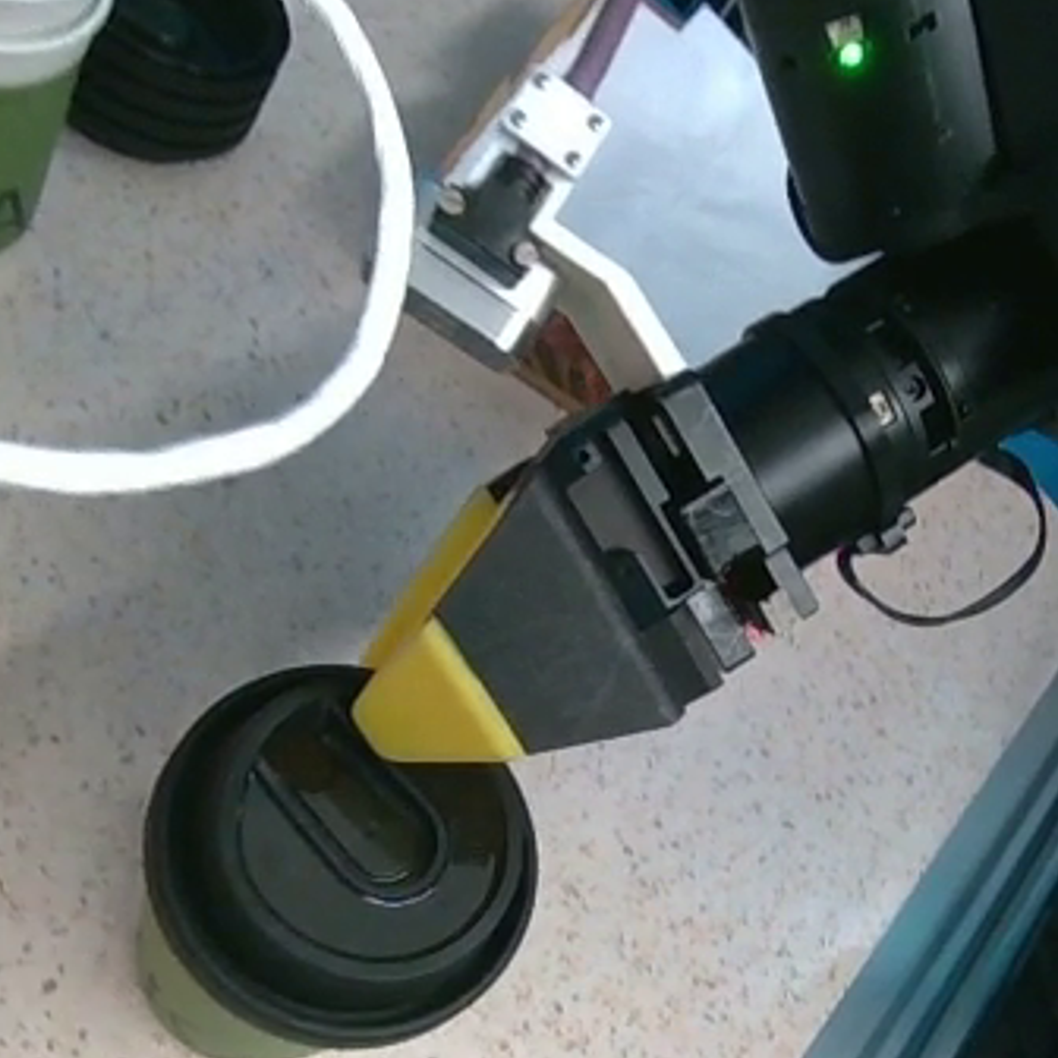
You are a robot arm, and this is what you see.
A hand reaching in from which edge of the photo is more likely to knock the takeout coffee, left or right?
A. right
B. left
B.
With the camera turning rightward, would whatever is at the centre of the current view leave the shot later or earlier than the takeout coffee?
A. later
B. earlier
A.
